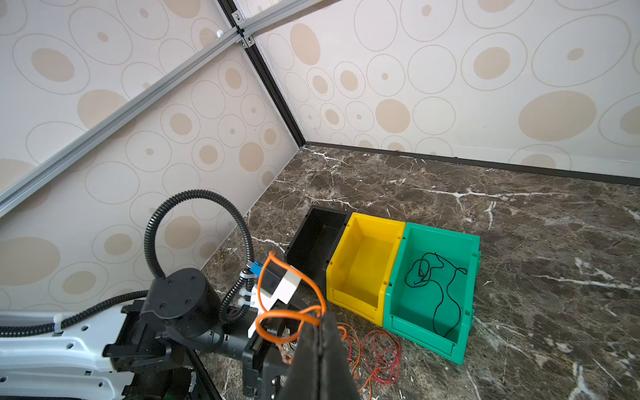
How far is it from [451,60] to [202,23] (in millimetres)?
673

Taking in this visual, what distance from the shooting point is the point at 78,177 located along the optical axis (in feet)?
1.735

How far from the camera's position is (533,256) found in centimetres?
39.4

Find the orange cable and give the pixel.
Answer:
(287, 313)

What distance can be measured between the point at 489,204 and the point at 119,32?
924mm

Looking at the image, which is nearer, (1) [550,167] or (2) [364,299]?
(2) [364,299]

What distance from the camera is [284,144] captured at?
0.955 metres

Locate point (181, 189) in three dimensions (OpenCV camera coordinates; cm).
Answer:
(-43.2, -2.6, 69.8)

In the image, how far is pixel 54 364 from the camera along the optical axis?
0.250m

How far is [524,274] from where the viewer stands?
15.09 inches

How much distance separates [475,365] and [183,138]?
2.735ft

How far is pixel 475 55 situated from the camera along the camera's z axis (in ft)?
1.438

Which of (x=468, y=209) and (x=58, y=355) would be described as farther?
(x=468, y=209)

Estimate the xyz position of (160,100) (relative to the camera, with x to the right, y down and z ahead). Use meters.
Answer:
(-0.439, -0.251, 0.613)

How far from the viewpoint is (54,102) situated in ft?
1.576

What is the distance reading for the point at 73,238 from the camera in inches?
21.44

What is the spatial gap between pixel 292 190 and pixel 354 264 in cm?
36.2

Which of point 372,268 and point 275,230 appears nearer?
point 372,268
